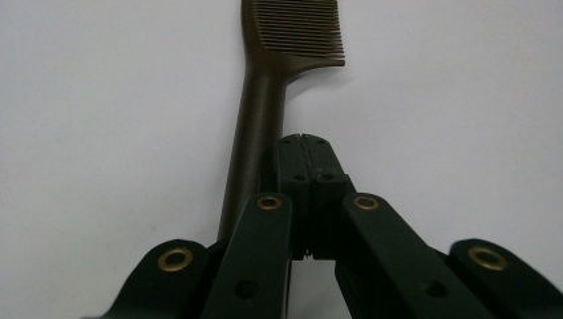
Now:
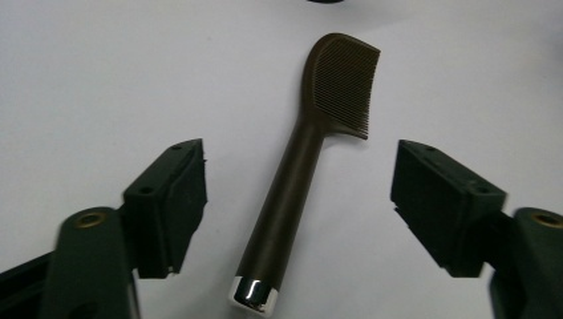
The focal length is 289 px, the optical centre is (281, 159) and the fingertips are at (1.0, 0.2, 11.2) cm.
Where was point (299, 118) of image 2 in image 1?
[248, 70]
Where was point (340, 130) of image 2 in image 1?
[304, 68]
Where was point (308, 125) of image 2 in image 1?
[261, 77]
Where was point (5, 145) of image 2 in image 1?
out of view
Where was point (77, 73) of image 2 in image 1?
out of view
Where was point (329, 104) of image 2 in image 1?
[283, 37]
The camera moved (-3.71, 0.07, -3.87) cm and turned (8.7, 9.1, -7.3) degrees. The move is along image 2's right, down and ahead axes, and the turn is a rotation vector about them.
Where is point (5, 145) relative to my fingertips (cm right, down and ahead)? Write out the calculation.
Same point in image 1: out of view, so can't triangulate
Depth by eye ≈ 13.8 cm
Right of the camera = (x - centre x) · depth / focal length = (5 - 281) · 13.8 / 289 = -13.2 cm
Down from the camera = (y - centre y) · depth / focal length = (145 - 159) · 13.8 / 289 = -0.7 cm
From the fingertips = (right, down, depth) - fingertips = (-13.2, -0.7, 13.8) - (1.0, 0.2, 11.2) = (-14.2, -0.9, 2.6) cm
Between the fingers? no
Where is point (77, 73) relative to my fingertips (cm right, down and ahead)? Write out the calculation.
Same point in image 1: out of view, so can't triangulate
Depth by eye ≈ 16.8 cm
Right of the camera = (x - centre x) · depth / focal length = (77 - 281) · 16.8 / 289 = -11.9 cm
Down from the camera = (y - centre y) · depth / focal length = (73 - 159) · 16.8 / 289 = -5.0 cm
From the fingertips = (right, down, depth) - fingertips = (-11.9, -5.0, 16.8) - (1.0, 0.2, 11.2) = (-12.9, -5.2, 5.6) cm
Between the fingers? no
